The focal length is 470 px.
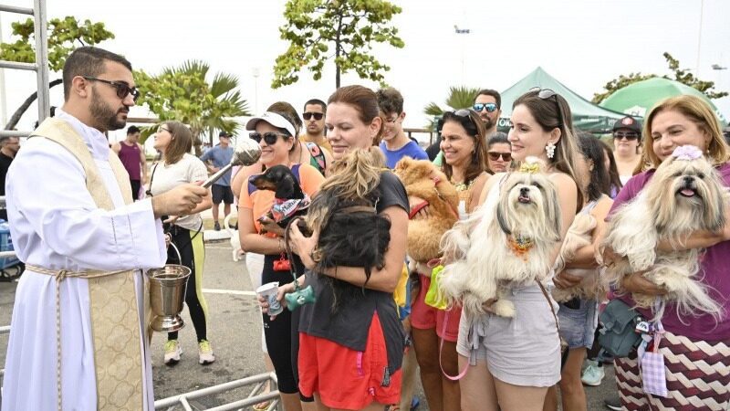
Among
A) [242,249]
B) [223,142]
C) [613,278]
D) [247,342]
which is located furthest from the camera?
[223,142]

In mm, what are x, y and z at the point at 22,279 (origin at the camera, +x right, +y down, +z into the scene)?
(-1625, 353, 2238)

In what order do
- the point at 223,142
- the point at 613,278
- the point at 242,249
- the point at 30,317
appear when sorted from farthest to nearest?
the point at 223,142 → the point at 242,249 → the point at 613,278 → the point at 30,317

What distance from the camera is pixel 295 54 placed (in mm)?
11641

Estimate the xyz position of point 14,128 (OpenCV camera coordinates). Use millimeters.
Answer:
(-2419, -532, 3254)

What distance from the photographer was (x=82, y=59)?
2322 millimetres

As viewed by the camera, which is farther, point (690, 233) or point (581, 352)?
point (581, 352)

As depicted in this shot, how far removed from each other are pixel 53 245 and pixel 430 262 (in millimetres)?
2039

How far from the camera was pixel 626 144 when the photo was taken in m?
5.43

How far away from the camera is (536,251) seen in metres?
2.25

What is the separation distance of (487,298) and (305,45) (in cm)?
1065

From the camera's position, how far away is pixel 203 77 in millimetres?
16438

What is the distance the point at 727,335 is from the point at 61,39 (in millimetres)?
13575

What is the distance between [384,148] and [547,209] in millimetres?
2514

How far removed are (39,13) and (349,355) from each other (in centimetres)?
300

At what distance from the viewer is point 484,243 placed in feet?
7.81

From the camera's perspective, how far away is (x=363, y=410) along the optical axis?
6.73 ft

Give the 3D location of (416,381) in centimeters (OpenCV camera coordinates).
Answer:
(49, 168, 452)

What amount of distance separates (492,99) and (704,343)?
139 inches

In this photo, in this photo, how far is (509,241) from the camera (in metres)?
2.29

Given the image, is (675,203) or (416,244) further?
(416,244)

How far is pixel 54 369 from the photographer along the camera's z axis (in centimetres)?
215
